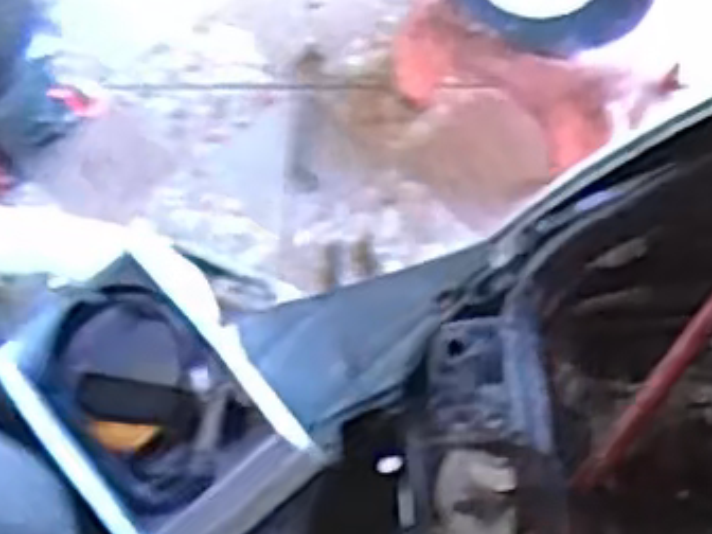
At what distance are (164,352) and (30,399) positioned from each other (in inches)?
4.00

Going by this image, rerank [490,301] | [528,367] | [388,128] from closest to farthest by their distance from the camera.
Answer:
[528,367] < [490,301] < [388,128]

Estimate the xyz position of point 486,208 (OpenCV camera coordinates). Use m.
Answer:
(0.142, -0.064, 1.416)

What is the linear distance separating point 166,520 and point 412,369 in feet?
0.689

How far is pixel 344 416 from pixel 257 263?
1.365 ft

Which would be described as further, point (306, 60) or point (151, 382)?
point (306, 60)

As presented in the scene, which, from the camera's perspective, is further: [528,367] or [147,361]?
[147,361]

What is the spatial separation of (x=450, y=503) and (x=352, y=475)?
283 mm

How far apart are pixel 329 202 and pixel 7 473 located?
60.8cm

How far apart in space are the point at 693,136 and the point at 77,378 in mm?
536

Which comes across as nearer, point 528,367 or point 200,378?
point 528,367

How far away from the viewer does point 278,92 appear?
1552mm

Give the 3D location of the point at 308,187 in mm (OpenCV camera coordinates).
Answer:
(-50, -86, 1458)

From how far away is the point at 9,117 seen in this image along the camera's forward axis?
139.0 centimetres

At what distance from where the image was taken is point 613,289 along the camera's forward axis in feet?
2.616

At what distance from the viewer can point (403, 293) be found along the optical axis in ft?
3.402

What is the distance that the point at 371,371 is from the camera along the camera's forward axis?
3.363 feet

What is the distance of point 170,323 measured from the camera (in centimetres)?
102.3

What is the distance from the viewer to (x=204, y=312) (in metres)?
1.362

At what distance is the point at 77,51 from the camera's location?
159.5 centimetres

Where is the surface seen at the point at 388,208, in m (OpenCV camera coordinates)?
(0.037, -0.063, 1.437)

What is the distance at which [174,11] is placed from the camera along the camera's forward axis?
161.0 centimetres

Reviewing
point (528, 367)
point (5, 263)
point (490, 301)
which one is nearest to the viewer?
point (528, 367)
